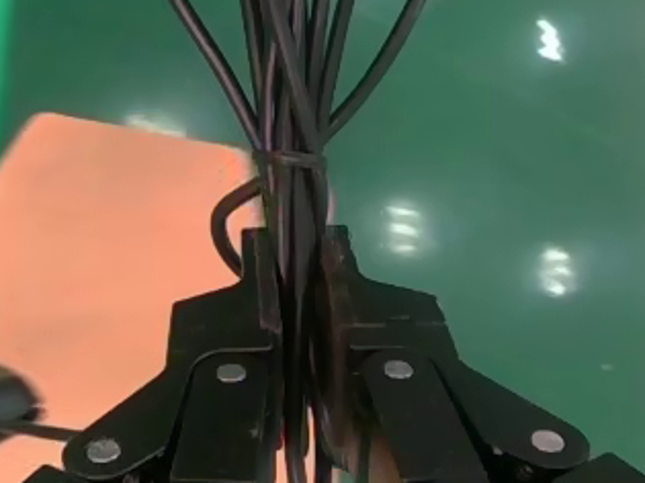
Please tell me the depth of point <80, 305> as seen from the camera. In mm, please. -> 414 mm
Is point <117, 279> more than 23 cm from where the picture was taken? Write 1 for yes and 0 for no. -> 1
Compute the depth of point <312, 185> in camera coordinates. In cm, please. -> 14.1 cm
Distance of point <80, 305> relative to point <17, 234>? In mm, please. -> 45 mm
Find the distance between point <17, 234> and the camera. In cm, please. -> 39.6 cm
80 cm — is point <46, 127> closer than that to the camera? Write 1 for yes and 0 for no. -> 1
